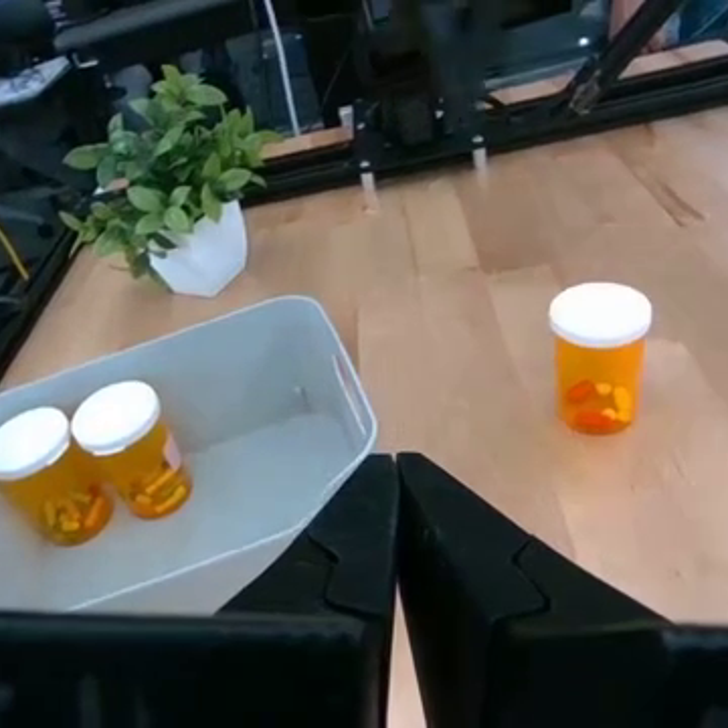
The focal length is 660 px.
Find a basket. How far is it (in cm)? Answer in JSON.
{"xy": [251, 375], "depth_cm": 36.6}
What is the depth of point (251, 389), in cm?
37.1
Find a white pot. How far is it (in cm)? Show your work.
Position in the image: (197, 269)
Edges: (165, 280), (246, 235)
Size in pixels = √((246 - 165)² + (280 - 235)²) = 93 px
True size ≈ 7.7 cm
Depth = focal length × true size / size in pixels = 660 × 7.7 / 93 = 54.6 cm
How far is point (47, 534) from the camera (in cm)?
35.3
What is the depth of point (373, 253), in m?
0.526
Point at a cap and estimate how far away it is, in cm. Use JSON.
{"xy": [27, 443], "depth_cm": 33.2}
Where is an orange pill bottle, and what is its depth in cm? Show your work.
Position in the image: (601, 312)
Edges: (601, 284), (601, 433)
Size in pixels = 433 - 284 = 149 px
True size ≈ 7.5 cm
Depth = focal length × true size / size in pixels = 660 × 7.5 / 149 = 33.2 cm
